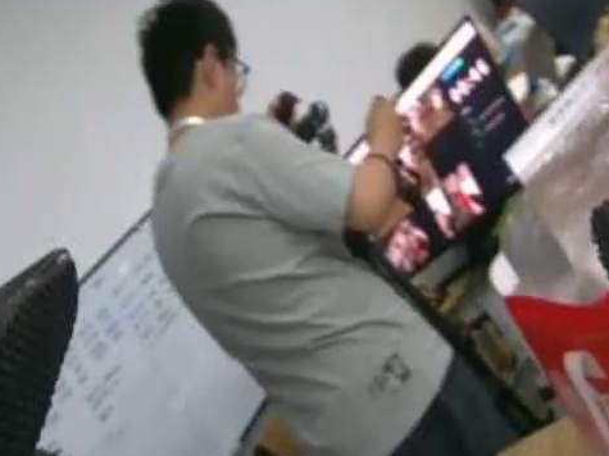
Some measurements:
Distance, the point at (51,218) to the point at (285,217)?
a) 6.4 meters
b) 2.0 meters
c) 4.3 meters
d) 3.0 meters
b) 2.0 meters
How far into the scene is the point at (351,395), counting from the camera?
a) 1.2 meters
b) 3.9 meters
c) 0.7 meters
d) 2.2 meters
a) 1.2 meters
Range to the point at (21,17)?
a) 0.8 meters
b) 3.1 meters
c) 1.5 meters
b) 3.1 meters
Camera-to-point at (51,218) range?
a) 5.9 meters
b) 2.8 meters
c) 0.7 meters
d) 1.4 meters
b) 2.8 meters
